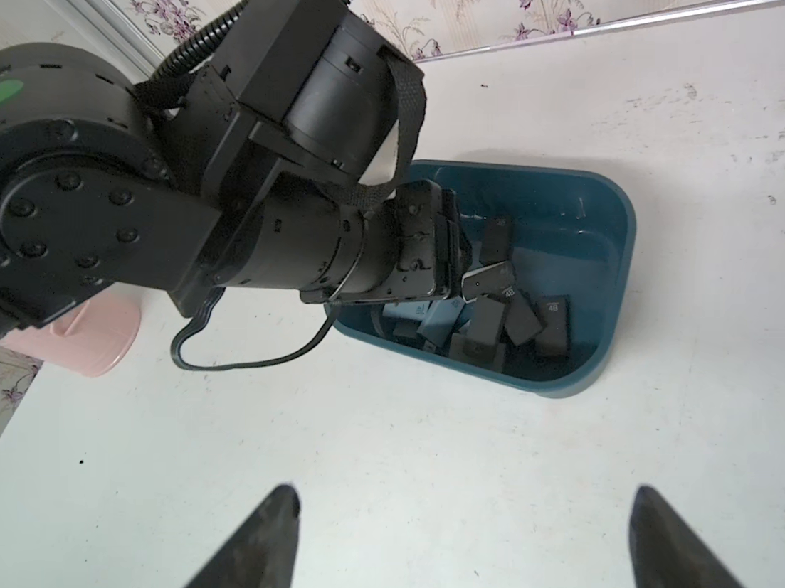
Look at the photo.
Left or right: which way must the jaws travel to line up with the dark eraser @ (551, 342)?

Right

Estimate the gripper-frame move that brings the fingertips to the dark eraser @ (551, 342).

2.9 inches to the right, 5.6 inches down, 9.3 inches forward

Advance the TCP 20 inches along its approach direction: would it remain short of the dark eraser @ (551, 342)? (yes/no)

No

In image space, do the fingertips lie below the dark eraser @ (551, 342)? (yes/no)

Yes

